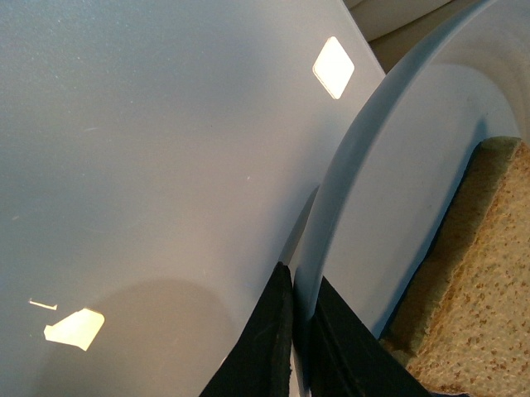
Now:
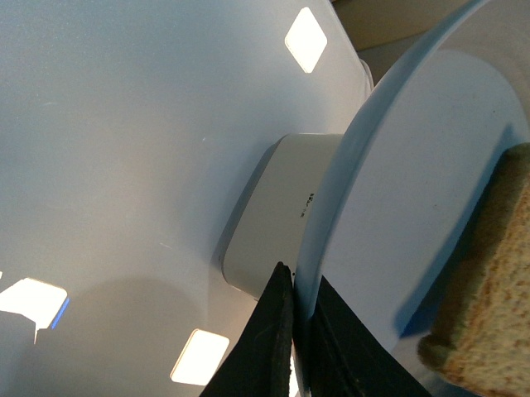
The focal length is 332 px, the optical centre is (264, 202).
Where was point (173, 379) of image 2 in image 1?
out of view
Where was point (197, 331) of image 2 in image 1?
hidden
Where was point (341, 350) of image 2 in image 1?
on the gripper
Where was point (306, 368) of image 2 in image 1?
on the gripper
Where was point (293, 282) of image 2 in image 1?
on the gripper
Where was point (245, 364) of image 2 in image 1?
on the gripper
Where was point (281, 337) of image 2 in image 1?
on the gripper
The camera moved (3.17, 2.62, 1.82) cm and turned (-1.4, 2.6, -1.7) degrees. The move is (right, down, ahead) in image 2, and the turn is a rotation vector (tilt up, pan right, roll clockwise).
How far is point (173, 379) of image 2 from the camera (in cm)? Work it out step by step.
Same point in image 1: out of view, so can't triangulate
Estimated depth ≈ 43.6 cm
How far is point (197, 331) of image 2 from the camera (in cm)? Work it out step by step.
Same point in image 1: hidden, so can't triangulate
Estimated depth ≈ 45.1 cm
